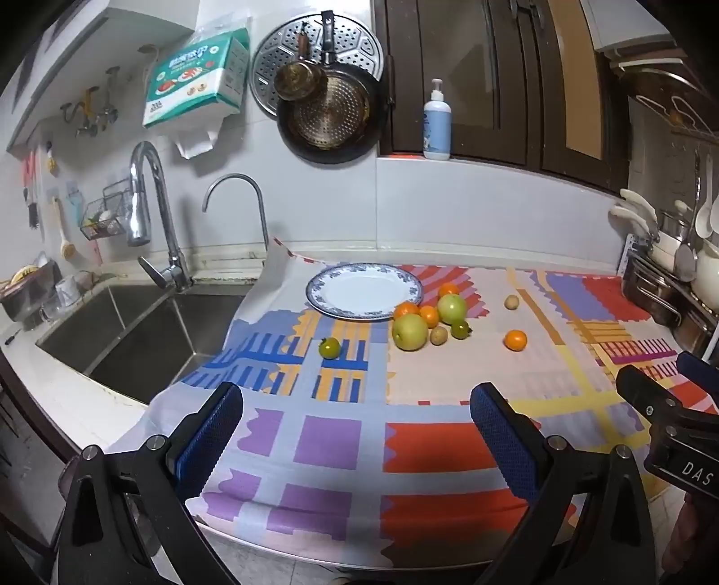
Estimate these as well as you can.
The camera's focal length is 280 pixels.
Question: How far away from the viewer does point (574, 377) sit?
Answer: About 29.7 centimeters.

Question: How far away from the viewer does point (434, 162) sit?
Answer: About 50.0 centimeters.

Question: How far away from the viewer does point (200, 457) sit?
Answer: About 6.6 centimeters.

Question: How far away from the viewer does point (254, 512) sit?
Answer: About 17.9 centimeters.

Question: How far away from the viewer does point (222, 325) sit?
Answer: About 52.9 centimeters.

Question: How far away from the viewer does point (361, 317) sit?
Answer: About 43.2 centimeters.

